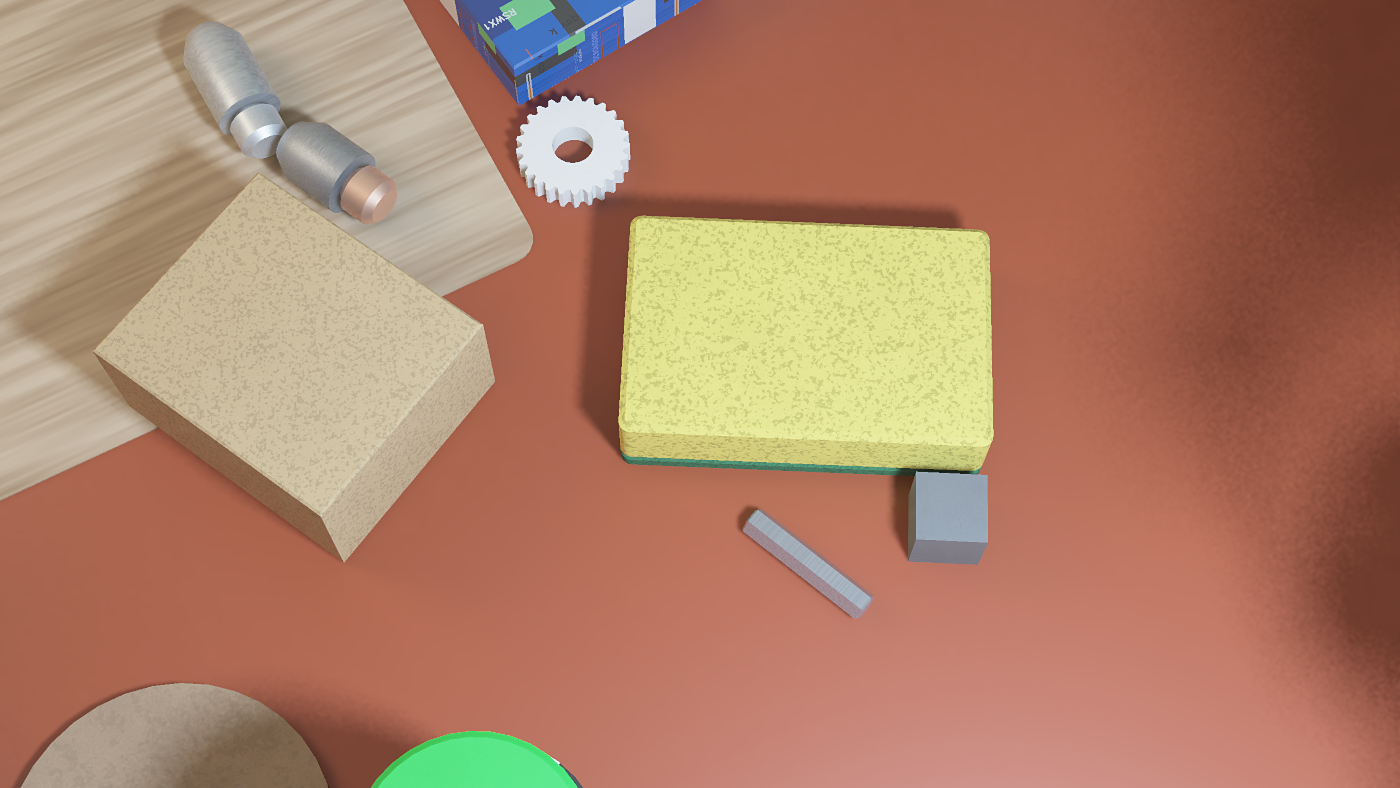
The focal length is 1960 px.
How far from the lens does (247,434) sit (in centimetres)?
57.7

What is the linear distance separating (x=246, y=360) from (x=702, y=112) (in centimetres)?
18.4

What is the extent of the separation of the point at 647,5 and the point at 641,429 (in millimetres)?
162

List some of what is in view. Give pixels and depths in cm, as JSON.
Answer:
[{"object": "box", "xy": [299, 364], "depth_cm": 58.6}, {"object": "cube", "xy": [947, 518], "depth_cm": 59.5}]

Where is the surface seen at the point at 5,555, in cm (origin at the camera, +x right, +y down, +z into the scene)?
(-21.6, 5.0, 61.0)

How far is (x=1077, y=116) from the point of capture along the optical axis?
0.675 meters

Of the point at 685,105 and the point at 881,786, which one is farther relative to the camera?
the point at 685,105

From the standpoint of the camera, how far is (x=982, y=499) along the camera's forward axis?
0.597 meters

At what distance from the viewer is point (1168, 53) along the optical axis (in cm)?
68.5

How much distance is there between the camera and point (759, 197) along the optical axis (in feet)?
2.170

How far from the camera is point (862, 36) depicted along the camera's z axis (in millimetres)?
687

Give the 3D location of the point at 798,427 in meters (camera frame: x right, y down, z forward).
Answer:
(0.030, 0.010, 0.596)

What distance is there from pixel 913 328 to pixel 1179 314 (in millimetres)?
99

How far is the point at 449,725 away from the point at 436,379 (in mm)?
104

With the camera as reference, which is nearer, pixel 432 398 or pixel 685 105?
pixel 432 398

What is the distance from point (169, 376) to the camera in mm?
584

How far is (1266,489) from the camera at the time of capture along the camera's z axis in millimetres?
623
